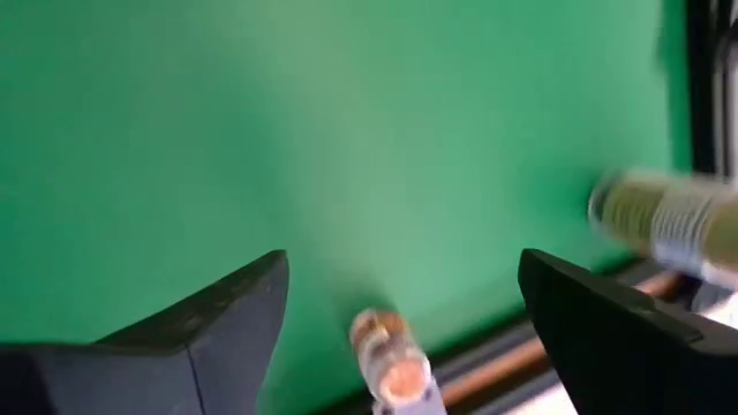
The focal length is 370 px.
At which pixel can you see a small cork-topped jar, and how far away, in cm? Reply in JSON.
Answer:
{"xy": [386, 352], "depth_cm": 23.3}

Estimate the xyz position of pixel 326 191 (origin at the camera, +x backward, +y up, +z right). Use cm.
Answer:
(-24.7, 1.0, -2.7)

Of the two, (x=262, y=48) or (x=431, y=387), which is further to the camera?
(x=431, y=387)

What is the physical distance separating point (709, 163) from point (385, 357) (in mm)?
316

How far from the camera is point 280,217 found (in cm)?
24.3

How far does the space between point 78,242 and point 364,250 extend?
0.568 ft

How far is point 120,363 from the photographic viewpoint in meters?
0.04

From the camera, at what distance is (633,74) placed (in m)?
0.28

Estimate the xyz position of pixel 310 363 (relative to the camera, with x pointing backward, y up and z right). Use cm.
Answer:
(-27.3, -11.5, -4.2)

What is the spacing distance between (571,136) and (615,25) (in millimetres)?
84

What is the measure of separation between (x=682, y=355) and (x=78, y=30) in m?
0.27

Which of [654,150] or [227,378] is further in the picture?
[654,150]

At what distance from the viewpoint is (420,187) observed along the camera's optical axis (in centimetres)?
26.3

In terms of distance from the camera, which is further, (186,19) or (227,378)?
(186,19)

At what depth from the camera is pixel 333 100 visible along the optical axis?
0.23 meters

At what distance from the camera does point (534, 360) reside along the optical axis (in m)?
0.31

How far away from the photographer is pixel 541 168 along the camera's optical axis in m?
0.28

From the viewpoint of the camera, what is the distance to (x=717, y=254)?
219 millimetres
